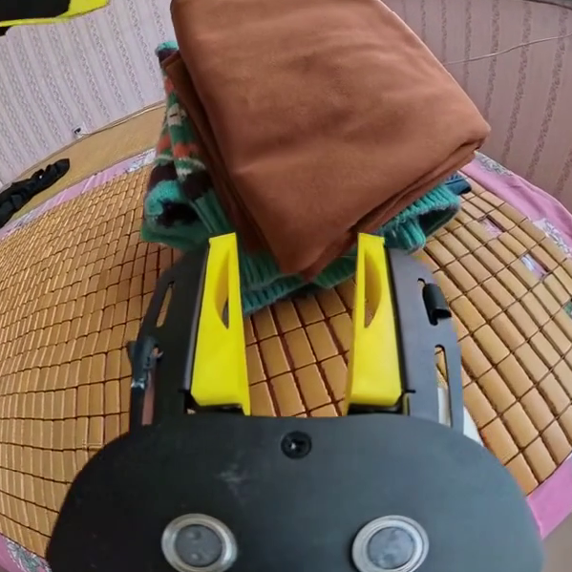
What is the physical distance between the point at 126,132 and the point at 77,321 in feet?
3.106

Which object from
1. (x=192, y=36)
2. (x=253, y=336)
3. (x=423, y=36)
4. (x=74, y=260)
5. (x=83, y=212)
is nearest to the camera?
(x=192, y=36)

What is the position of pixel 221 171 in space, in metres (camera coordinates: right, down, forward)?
(-0.047, -0.079, 0.172)

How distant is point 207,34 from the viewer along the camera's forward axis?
0.135 m

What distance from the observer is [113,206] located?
1.559 feet

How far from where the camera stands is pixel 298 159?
0.143 meters

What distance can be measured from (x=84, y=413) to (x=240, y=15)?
1.290 feet

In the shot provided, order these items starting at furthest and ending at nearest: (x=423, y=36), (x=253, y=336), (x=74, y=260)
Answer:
(x=423, y=36)
(x=74, y=260)
(x=253, y=336)

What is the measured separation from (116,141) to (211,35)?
38.18 inches

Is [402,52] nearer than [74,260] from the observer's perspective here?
Yes

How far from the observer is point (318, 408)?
198 mm

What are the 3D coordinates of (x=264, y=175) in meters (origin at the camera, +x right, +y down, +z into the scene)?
(-0.013, -0.063, 0.145)

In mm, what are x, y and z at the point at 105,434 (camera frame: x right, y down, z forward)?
(-172, 151, 207)

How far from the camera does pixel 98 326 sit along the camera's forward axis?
0.953 ft

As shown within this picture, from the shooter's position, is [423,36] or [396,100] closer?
[396,100]

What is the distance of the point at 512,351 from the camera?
178 mm

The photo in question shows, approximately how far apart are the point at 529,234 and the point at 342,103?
27.9cm

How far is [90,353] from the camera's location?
0.869 ft

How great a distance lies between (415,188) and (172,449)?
0.172 meters

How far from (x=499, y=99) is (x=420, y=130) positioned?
828 mm

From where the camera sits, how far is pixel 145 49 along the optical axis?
907 mm

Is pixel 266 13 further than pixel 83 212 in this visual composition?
No

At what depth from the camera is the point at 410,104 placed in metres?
0.139
